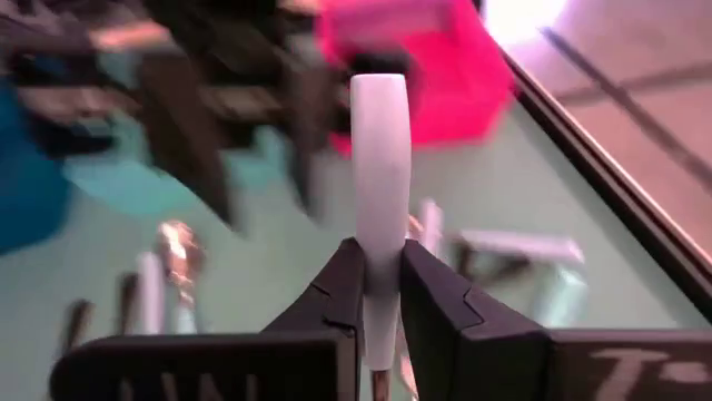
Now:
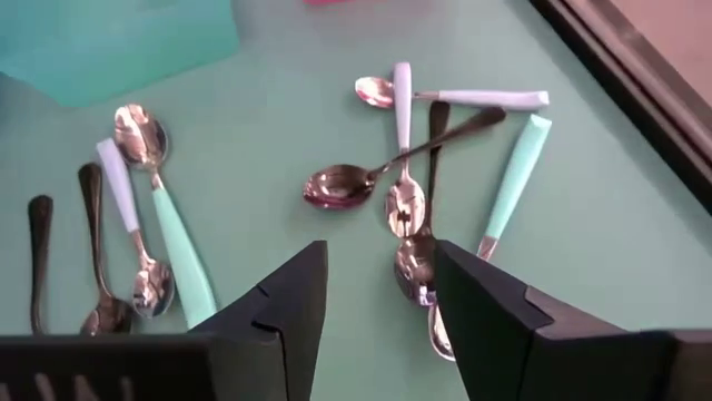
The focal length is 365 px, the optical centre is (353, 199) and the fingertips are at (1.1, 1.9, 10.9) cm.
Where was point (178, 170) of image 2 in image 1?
[209, 291]
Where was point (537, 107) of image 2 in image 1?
[565, 256]
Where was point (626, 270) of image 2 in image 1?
out of view
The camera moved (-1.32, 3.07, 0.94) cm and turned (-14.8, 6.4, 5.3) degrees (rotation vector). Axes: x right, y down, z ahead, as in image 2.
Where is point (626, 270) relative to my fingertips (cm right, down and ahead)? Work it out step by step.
Same point in image 1: out of view, so can't triangulate
Depth ≈ 24.2 cm
Right of the camera ≈ 18.4 cm
Down from the camera ≈ 4.8 cm
Offset = (right, down, depth) - fingertips = (18.4, 4.8, 24.2) - (1.1, 1.9, 10.9) = (17.3, 2.9, 13.3) cm
Would the fingertips close on that exact spot? no
